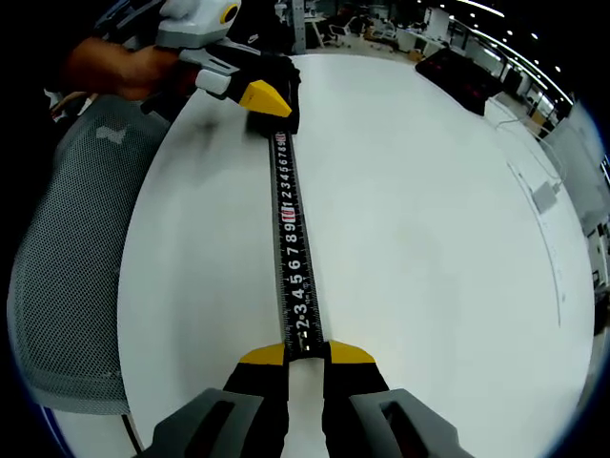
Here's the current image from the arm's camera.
Q: the black tape measure, width
A: 2.1 centimeters
Q: How far back from the lens is the black tape measure?
A: 10.6 centimeters
